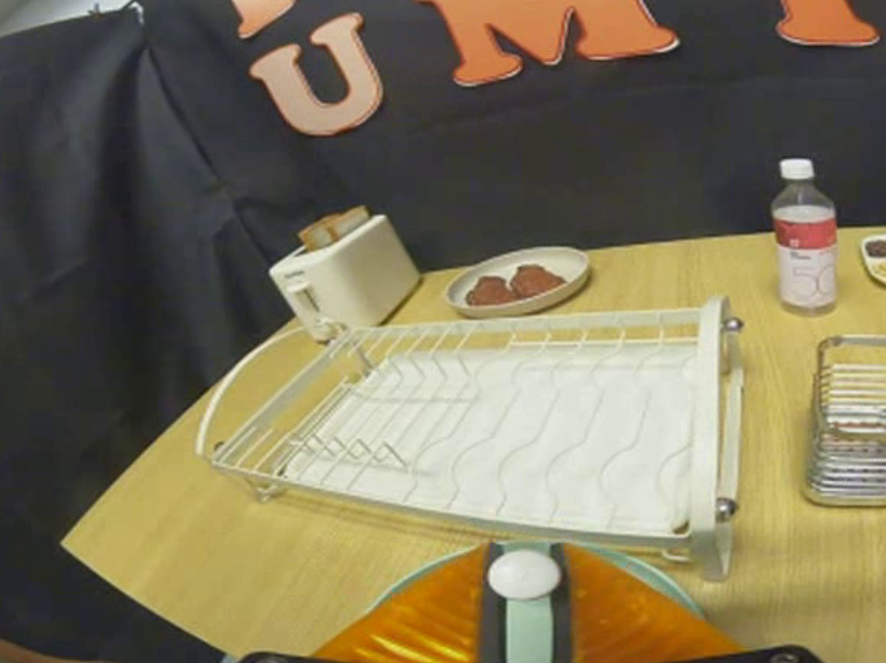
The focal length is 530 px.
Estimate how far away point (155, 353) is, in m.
1.006
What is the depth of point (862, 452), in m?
0.248
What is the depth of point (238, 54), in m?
0.852
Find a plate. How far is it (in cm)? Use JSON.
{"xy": [564, 260], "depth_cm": 73.6}
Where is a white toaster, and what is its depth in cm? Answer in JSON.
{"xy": [347, 280], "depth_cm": 69.4}
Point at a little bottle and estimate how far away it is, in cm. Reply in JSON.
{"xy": [802, 212], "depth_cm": 41.3}
